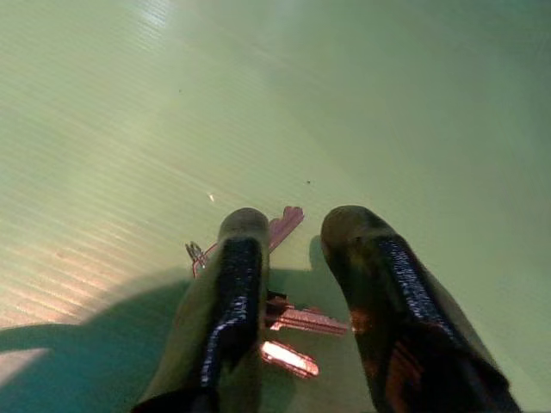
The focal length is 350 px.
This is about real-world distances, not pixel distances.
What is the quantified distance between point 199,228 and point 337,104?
0.097 metres

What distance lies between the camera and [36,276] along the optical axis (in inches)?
3.97

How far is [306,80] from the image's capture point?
174 millimetres

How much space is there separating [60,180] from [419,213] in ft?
0.471

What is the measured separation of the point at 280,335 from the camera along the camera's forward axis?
0.108 meters

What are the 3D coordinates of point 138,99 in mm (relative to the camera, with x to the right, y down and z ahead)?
(-55, -41, 138)

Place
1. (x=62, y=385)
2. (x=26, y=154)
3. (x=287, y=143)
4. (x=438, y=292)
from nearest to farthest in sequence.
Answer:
(x=438, y=292)
(x=62, y=385)
(x=26, y=154)
(x=287, y=143)

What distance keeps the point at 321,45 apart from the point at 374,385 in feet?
0.563

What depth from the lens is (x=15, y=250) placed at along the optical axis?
10.2cm

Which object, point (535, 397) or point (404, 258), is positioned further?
point (535, 397)

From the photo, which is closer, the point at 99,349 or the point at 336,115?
the point at 99,349

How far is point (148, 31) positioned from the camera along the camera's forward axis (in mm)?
155

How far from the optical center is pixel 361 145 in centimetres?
16.7

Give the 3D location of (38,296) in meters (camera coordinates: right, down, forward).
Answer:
(-0.067, 0.027, 0.099)

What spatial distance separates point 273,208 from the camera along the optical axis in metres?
0.134

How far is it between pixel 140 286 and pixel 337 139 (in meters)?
0.106

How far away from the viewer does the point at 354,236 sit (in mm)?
83

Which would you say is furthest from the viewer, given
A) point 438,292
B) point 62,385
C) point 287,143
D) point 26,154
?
point 287,143

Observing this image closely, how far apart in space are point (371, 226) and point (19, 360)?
0.317ft

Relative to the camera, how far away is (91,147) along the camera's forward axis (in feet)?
0.406

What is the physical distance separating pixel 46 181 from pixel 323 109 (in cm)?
11.9

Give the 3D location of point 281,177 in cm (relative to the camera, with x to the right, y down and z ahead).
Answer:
(0.2, -1.0, 14.3)

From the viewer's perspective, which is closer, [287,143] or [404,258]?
[404,258]
